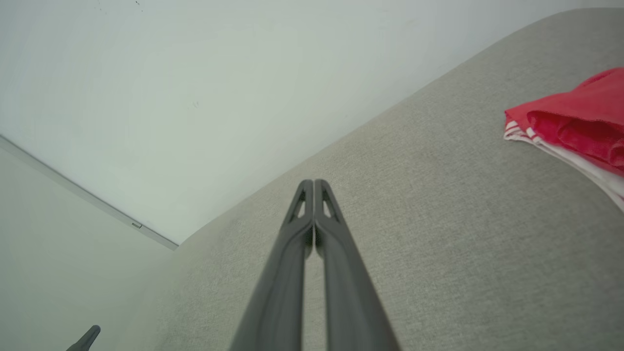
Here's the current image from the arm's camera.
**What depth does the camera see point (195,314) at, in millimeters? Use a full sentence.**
Point (195,314) is at a depth of 376 millimeters.

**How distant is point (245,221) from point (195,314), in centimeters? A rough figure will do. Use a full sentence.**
Measured point to point, point (195,314) and point (245,221) are 19 centimeters apart.

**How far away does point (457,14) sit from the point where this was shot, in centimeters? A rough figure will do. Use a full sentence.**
The depth of point (457,14) is 50 centimeters.

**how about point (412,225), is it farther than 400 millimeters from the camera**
no

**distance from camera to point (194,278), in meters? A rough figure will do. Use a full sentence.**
Looking through the camera, point (194,278) is about 0.47 meters away.

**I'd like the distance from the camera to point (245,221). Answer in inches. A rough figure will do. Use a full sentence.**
Measured from the camera, point (245,221) is 20 inches away.

